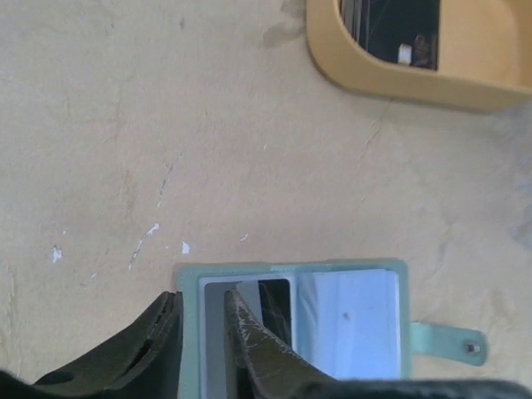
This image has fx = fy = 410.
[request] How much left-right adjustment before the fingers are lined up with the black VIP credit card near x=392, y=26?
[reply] right: 11.4 cm
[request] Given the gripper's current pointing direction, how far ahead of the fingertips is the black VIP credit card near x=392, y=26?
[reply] around 18.6 cm
